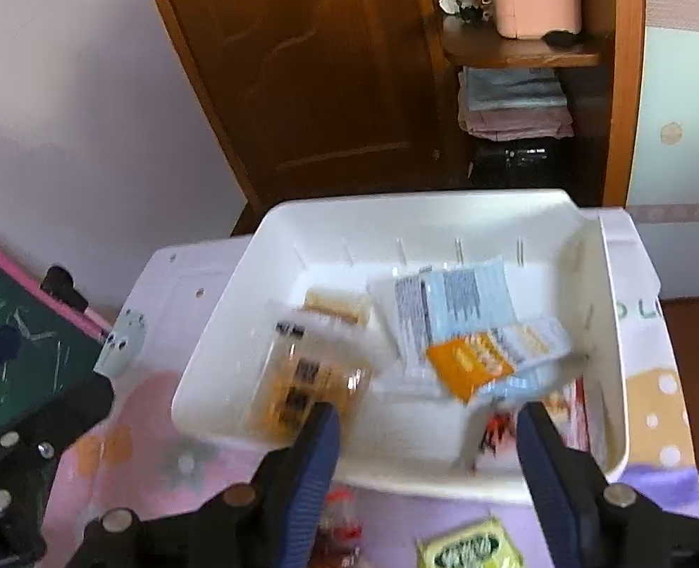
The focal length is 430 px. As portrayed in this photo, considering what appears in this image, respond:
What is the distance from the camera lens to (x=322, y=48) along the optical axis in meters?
1.26

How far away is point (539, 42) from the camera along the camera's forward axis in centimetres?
69.3

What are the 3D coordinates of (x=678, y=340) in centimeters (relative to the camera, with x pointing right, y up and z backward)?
(87.7, -14.8, -90.5)

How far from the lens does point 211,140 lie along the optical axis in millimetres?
1547

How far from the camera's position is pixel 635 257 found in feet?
1.18

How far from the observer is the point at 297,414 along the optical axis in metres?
0.30

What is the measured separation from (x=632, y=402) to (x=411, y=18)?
4.093ft

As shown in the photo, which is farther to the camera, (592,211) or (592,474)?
(592,211)

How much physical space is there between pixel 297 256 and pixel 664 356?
0.38 m

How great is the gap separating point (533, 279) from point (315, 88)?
4.056ft

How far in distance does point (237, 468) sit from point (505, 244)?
321 millimetres

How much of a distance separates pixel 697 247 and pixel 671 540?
1116 millimetres

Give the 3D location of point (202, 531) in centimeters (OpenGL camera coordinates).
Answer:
(-3.0, -4.5, -6.8)

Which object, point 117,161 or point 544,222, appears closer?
point 544,222

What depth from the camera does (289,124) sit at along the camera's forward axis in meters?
1.50

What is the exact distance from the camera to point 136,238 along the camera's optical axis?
119.7 centimetres

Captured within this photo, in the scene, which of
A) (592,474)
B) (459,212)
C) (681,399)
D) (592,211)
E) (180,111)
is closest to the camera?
(592,474)

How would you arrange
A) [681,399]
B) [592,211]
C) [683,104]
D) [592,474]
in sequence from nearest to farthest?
[592,474], [681,399], [592,211], [683,104]

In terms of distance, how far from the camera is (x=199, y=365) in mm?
331

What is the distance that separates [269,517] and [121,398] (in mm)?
466

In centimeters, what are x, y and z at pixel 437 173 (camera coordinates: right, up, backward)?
(31.8, 41.4, -155.0)

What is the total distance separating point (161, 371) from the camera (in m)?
0.46

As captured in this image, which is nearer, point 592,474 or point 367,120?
point 592,474
